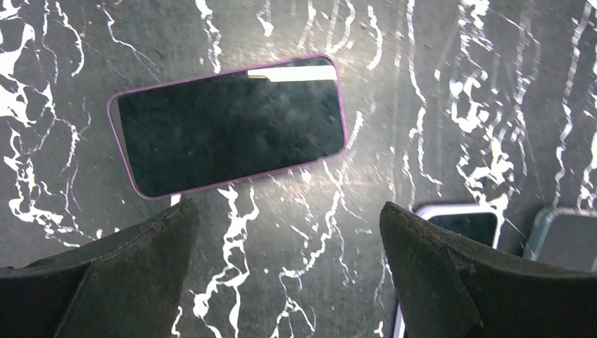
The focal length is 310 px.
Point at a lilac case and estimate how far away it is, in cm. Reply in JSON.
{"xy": [312, 55], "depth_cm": 20.2}
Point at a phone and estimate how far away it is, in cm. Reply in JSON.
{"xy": [243, 123], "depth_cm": 20.0}
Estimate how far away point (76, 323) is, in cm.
6.6
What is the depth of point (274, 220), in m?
0.230
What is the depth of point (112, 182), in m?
0.203
